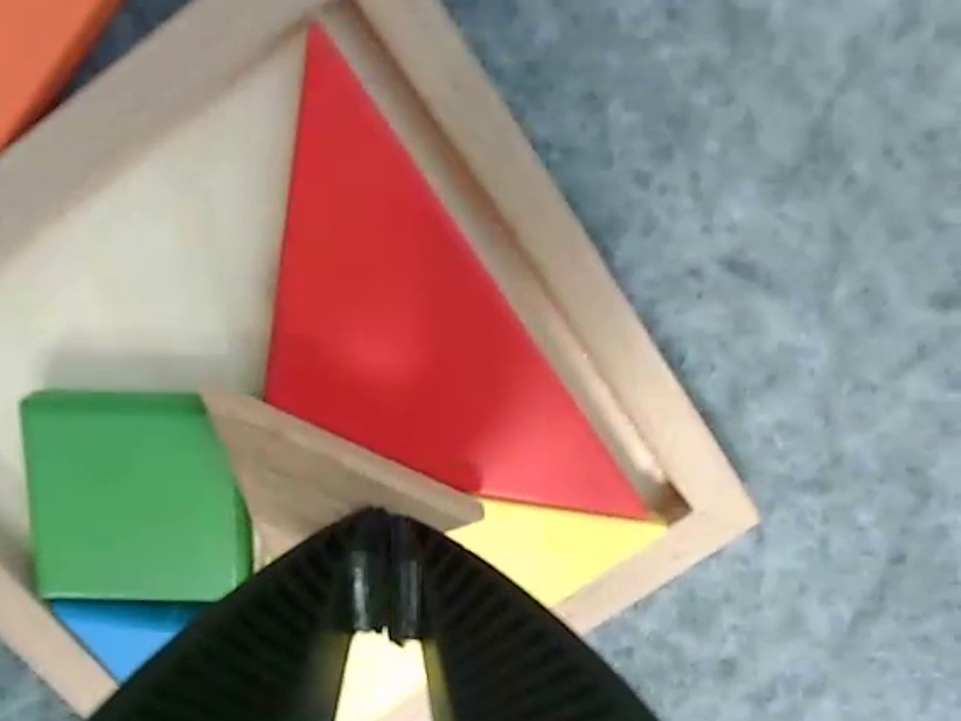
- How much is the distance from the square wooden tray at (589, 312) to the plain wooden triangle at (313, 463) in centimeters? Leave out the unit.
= 5.1
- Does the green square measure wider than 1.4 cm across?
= Yes
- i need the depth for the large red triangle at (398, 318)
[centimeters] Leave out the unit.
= 12.2
